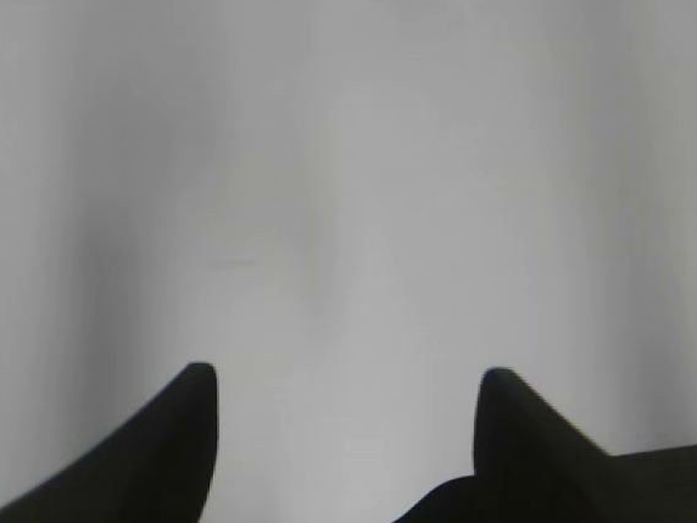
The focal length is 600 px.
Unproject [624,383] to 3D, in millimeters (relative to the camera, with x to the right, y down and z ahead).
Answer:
(183, 80, 406)

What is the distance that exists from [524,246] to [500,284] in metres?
0.03

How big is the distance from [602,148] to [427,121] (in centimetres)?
12.5

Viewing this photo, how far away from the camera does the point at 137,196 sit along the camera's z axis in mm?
387

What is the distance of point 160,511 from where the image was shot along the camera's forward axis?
0.09 m

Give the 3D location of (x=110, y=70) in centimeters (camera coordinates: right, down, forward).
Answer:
(-15.8, -12.7, 39.3)

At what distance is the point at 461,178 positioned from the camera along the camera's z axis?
0.41 meters

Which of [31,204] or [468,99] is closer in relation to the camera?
[31,204]

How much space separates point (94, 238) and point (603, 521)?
36.6cm

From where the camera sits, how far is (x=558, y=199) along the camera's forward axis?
0.41m

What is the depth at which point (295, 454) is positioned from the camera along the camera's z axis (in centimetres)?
38.1

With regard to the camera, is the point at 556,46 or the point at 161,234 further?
the point at 556,46

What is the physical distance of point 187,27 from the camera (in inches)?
15.81

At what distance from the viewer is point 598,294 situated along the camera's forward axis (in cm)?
41.1

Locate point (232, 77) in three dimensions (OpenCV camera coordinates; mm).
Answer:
(-79, -125, 401)

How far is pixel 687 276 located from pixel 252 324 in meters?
0.30

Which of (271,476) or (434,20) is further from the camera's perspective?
(434,20)

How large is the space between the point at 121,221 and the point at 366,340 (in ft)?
0.58

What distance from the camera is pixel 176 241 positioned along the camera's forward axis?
1.269ft

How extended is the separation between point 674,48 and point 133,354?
0.43 m

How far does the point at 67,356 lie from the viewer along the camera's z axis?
1.225 feet
